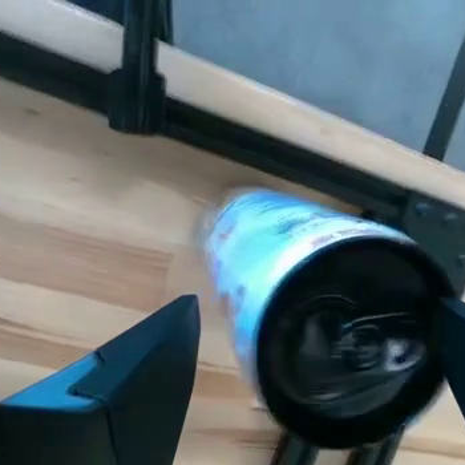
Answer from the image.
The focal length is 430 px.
How far back from the lens is the white-and-blue can @ x=332, y=312 (inches)?
4.4

